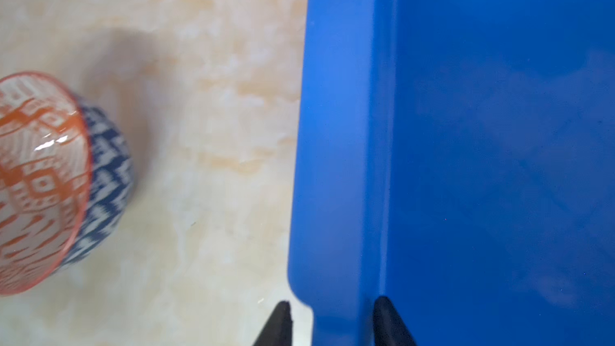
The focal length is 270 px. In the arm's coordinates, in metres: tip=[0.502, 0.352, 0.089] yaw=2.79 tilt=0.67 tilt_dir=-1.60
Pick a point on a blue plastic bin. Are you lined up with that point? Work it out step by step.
Blue plastic bin: at (543, 136)
Going straight down, the gripper lands at: (329, 314)
Gap right in the picture ≈ 0.097 m
Gap up in the picture ≈ 0.066 m
Picture right, in the arm's axes = (cos(yaw), sin(yaw)) = (cos(2.79), sin(2.79)) = (-0.939, 0.344)
Picture up, in the arm's axes = (-sin(yaw), cos(yaw)) = (-0.344, -0.939)
Move = gap right * picture right + gap up * picture up = 0.097 * (-0.939, 0.344) + 0.066 * (-0.344, -0.939) = (-0.114, -0.029) m
New position = tip + move = (0.502, 0.352) + (-0.114, -0.029) = (0.388, 0.323) m
Length of the move = sqrt((-0.114)^2 + (-0.029)^2) = 0.118 m
Lined up (within 0.02 m)? 0.118 >= 0.02, so no
